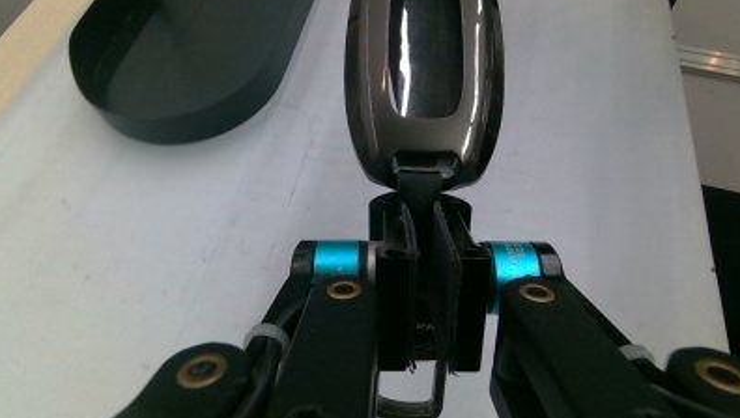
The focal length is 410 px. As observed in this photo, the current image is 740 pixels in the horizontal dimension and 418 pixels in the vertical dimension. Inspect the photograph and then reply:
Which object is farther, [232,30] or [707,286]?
[232,30]

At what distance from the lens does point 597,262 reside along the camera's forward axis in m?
0.241

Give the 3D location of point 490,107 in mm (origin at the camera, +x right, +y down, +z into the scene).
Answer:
(29, -24, 95)

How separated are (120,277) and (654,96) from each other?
0.389 meters

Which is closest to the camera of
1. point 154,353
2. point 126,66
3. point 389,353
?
point 389,353

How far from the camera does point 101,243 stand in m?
0.259

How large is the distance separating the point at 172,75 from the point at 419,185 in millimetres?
302

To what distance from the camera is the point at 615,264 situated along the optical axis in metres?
0.240

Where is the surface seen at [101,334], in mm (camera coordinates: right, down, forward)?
(-154, 72, 234)

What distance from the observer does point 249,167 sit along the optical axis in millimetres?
281

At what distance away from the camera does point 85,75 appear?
0.989 feet

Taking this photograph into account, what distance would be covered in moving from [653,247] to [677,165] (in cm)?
6.8

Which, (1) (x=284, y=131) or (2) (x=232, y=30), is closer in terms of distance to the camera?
(1) (x=284, y=131)

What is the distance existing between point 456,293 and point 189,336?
20.3 centimetres

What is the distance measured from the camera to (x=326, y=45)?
33.0cm

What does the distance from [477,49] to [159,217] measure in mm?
239

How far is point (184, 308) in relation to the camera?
0.239 m

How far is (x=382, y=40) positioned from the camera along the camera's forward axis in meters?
0.098

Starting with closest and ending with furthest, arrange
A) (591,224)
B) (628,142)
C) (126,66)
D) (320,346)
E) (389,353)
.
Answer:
1. (320,346)
2. (389,353)
3. (591,224)
4. (628,142)
5. (126,66)

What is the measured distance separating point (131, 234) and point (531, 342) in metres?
0.268

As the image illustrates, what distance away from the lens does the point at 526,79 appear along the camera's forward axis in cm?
30.7

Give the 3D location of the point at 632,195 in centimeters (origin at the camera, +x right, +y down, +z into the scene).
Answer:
(17.1, -0.9, 26.0)

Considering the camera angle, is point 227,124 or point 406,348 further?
point 227,124
